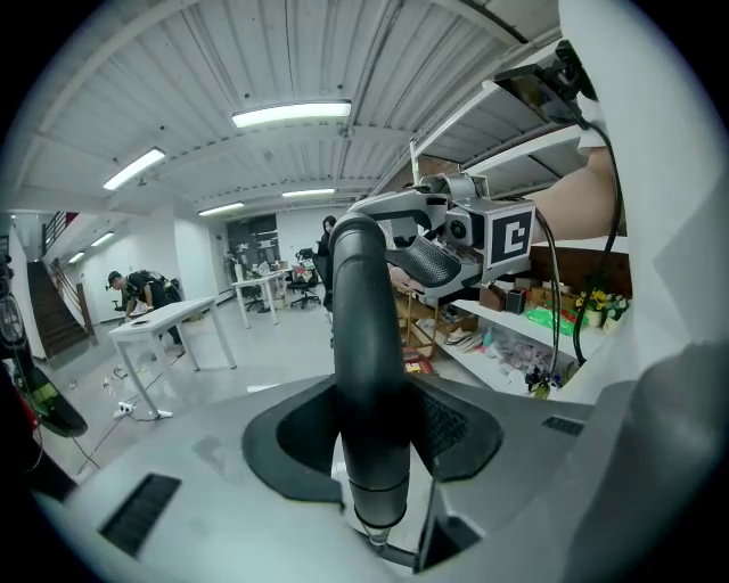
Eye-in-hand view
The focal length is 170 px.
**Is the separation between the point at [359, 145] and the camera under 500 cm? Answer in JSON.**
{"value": true}

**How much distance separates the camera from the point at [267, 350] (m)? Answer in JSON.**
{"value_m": 1.759}

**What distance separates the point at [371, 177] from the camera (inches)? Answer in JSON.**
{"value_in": 152.6}

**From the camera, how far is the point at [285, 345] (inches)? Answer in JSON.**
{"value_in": 73.4}

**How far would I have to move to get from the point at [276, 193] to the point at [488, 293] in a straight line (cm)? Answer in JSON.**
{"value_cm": 455.6}

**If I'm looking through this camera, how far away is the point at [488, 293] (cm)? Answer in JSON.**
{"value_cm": 89.0}

